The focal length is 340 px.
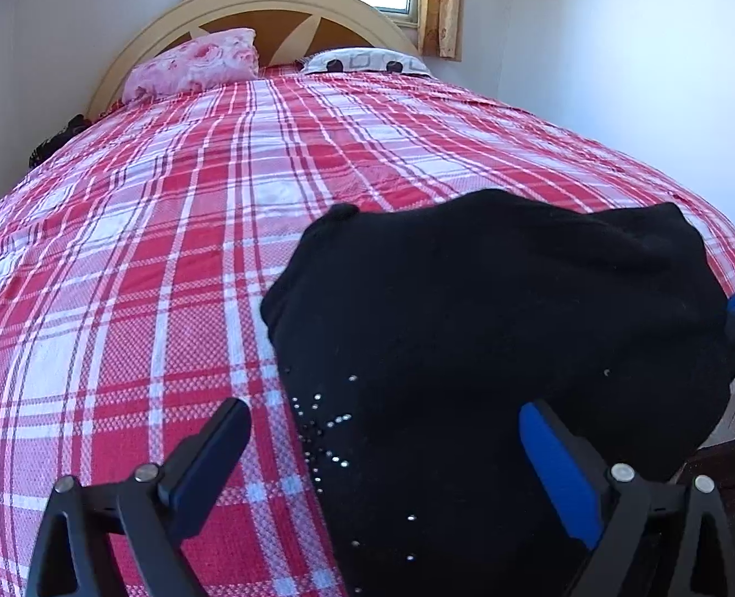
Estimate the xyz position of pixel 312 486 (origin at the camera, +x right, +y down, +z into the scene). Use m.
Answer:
(-0.021, 0.069, 0.109)

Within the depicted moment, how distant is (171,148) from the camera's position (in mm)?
375

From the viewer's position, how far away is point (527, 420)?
0.096 m

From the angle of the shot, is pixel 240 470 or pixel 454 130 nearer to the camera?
pixel 240 470

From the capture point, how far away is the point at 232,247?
0.217m

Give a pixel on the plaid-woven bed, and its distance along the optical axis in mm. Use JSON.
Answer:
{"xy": [135, 273], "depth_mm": 192}

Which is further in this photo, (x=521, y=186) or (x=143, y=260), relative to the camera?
(x=521, y=186)

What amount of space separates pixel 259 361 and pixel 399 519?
93 millimetres

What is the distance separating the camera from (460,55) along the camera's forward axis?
62.99 inches

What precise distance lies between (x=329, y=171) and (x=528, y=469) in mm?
308

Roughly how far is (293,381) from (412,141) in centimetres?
38.0

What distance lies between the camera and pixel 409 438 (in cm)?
10.3

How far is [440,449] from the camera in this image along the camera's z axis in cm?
9.9

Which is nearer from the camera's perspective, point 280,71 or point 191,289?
point 191,289

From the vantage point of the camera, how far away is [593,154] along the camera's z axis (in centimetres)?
52.9

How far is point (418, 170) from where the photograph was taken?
313 millimetres

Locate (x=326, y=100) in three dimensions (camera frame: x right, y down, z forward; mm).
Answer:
(-94, -431, 642)
